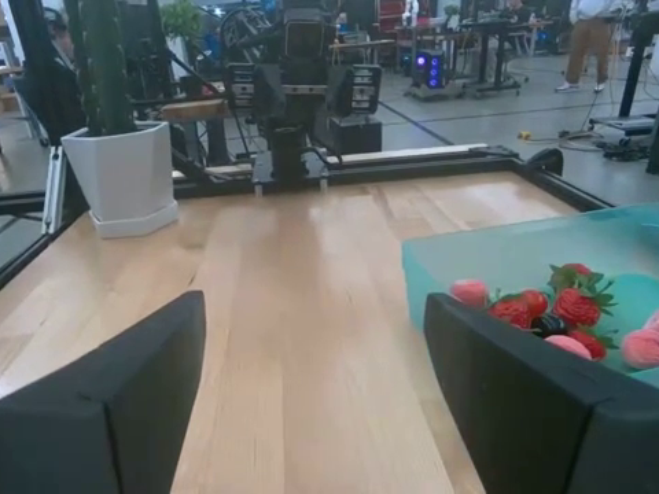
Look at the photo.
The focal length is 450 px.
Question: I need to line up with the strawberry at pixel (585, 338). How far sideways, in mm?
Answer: right 190 mm

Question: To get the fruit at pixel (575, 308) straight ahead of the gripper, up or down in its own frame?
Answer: down

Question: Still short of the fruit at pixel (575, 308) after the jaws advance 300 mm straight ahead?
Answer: no

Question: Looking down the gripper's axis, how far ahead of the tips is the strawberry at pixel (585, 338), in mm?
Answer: 154 mm

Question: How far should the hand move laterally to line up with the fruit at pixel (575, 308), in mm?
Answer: right 189 mm

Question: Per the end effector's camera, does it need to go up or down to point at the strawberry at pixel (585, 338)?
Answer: down

